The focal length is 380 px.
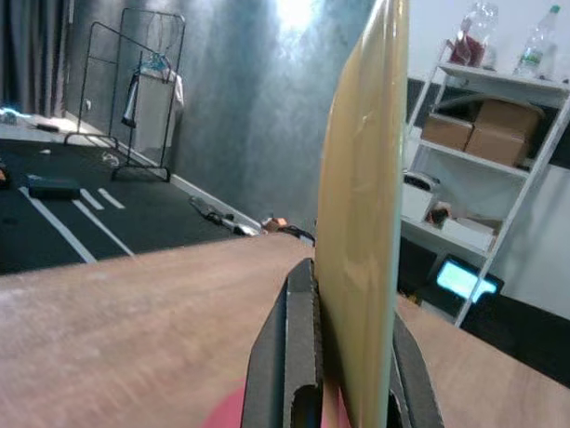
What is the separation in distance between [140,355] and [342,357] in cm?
35.7

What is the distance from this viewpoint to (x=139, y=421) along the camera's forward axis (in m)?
0.303

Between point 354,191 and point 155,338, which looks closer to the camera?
point 354,191

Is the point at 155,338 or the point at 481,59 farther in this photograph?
the point at 481,59

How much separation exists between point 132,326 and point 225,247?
0.278 metres

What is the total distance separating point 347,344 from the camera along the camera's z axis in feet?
0.224

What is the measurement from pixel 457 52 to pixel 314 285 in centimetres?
172.8

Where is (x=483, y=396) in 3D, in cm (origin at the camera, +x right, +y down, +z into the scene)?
(24.3, 22.4, 45.2)

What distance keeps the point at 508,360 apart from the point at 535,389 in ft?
0.183

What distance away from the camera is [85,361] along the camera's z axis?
1.138 feet

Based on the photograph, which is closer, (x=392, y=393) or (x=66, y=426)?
(x=392, y=393)

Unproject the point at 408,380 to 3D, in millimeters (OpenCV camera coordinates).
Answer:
(23, 30, 68)

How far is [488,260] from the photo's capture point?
1396 millimetres

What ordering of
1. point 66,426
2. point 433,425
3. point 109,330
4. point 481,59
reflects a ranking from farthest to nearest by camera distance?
point 481,59
point 109,330
point 66,426
point 433,425

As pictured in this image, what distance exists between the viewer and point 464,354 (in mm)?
537

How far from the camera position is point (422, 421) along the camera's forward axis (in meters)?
0.063

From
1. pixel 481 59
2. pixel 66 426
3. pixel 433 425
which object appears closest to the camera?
pixel 433 425

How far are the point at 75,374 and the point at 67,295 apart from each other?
0.129 m

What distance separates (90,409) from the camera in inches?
11.87

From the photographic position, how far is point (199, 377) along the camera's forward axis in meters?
0.364

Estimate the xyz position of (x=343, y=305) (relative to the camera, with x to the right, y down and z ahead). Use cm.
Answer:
(1.1, 1.7, 7.1)

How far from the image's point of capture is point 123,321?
1.358 ft

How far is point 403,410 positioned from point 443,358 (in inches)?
20.31
